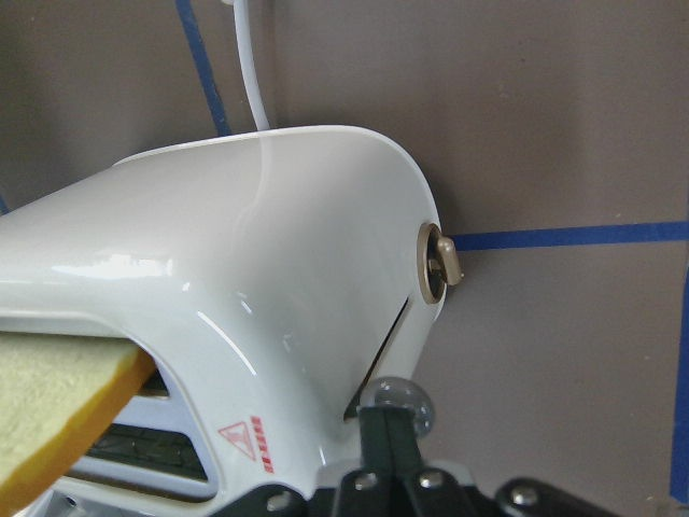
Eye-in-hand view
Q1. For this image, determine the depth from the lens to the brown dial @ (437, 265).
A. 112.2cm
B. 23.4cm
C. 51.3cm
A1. B

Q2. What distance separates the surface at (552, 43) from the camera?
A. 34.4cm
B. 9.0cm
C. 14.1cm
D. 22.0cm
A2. D

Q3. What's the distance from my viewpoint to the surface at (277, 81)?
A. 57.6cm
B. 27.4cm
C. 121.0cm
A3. B

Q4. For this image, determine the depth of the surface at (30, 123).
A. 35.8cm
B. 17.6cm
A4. A

